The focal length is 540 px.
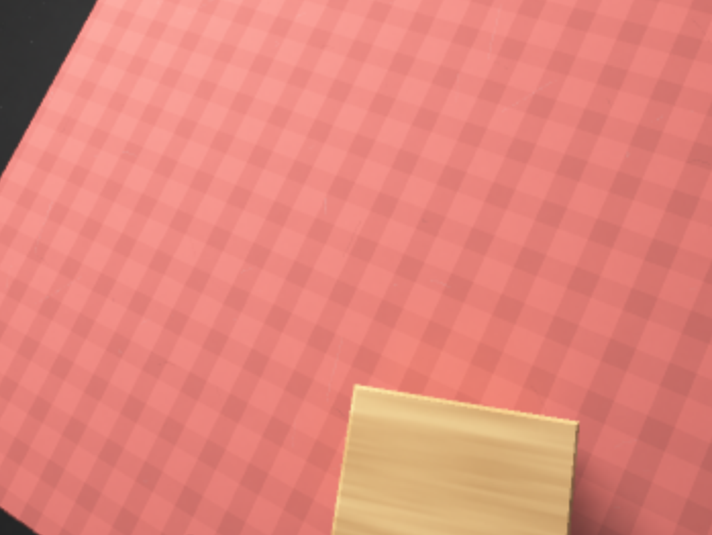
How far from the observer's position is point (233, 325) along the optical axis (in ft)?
0.852

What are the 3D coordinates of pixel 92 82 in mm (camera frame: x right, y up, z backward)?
(-152, 105, -308)

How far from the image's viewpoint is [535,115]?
26.3 centimetres

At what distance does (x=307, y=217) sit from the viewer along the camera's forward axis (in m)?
0.268

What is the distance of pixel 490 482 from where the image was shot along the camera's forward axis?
0.172m

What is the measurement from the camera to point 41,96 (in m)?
1.169

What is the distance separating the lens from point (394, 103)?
10.85 inches

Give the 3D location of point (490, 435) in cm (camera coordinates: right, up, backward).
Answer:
(4.3, -5.5, -17.5)

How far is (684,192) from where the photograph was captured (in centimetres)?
24.5

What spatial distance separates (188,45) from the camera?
0.995 feet
